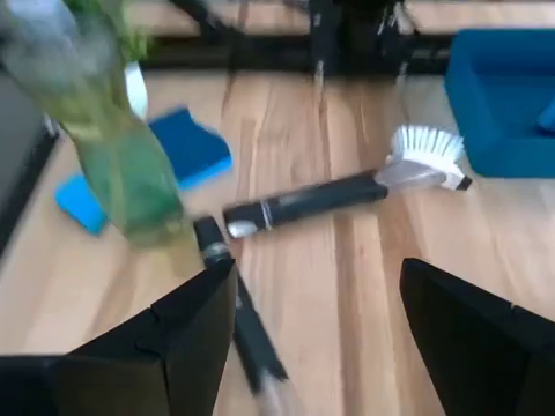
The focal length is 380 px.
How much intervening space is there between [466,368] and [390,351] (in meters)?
0.25

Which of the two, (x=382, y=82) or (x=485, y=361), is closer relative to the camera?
(x=485, y=361)

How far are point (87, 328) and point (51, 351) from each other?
0.03m

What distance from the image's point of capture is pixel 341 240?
0.36m

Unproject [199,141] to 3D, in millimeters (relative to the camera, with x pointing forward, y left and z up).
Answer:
(423, 87, 75)

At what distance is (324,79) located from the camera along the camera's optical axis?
49.5 centimetres

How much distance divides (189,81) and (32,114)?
19.8 centimetres

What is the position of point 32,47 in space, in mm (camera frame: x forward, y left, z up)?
(198, 128, 84)

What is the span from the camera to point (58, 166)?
426 millimetres

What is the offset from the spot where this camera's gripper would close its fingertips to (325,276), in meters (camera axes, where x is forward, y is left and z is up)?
(0.232, -0.030, -0.044)

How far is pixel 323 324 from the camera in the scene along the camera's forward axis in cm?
31.8

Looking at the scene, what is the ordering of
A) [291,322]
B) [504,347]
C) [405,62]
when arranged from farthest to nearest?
[405,62] → [291,322] → [504,347]

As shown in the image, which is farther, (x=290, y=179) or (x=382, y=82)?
(x=382, y=82)

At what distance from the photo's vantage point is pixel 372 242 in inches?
14.14

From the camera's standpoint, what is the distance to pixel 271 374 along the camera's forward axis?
0.28m

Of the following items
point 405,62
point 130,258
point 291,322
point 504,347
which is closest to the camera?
point 504,347

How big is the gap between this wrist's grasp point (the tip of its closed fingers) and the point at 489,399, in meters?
0.05

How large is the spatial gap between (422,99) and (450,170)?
0.14m

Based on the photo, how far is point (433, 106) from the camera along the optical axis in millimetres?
462

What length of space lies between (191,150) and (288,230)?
0.14 metres

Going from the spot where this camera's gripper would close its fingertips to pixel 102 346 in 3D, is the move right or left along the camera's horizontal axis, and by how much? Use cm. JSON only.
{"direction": "left", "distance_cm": 4.2}

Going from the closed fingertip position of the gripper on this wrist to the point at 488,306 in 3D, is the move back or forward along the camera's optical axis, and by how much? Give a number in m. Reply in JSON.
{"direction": "back", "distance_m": 0.036}

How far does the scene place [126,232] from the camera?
34.0 centimetres

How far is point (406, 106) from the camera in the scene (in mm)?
463

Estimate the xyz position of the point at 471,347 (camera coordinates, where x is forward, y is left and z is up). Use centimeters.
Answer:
(7.1, -3.8, -2.7)

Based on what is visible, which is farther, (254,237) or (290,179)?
(290,179)

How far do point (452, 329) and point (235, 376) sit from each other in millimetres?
255
